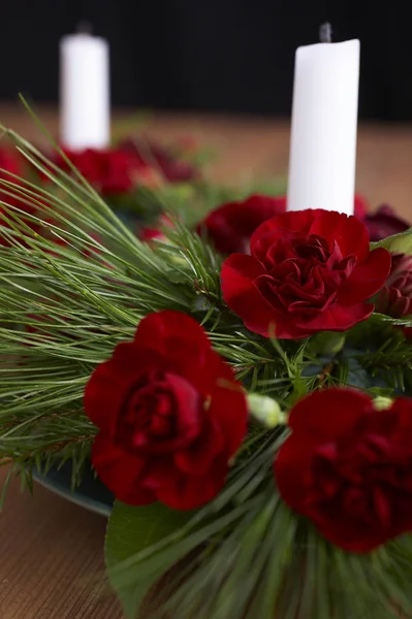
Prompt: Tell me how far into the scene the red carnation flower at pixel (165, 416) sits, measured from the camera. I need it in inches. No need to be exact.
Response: Approx. 13 in

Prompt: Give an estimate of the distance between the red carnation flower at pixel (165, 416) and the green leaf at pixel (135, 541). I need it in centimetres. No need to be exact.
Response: Approx. 4 cm

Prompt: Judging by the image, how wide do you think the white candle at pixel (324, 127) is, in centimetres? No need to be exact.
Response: Approx. 2 cm

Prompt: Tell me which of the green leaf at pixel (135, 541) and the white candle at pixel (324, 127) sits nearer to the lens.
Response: The green leaf

